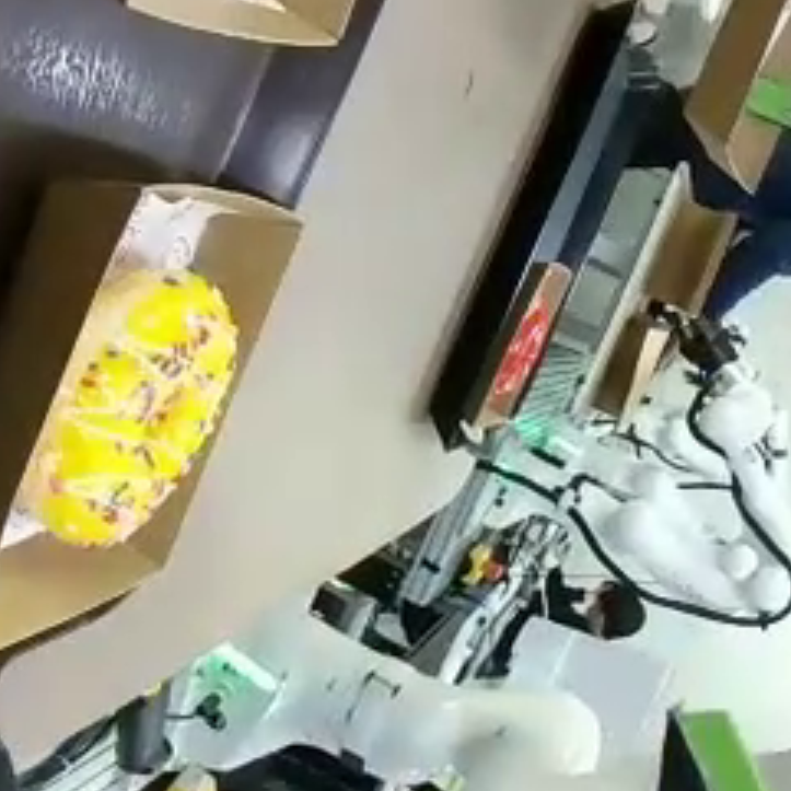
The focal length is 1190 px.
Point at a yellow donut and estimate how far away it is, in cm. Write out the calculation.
Position in the image: (152, 365)
Endpoints: (79, 547), (192, 274)
Size in pixels = sqrt((192 - 79)^2 + (547 - 274)^2) = 295 px
Physical size ≈ 9.5 cm
Depth = focal length * physical size / size in pixels = 1190 * 9.5 / 295 = 38.3 cm
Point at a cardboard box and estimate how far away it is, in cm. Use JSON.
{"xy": [247, 260], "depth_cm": 41.9}
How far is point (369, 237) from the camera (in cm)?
62.4
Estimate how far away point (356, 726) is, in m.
1.103
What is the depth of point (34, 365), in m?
0.308
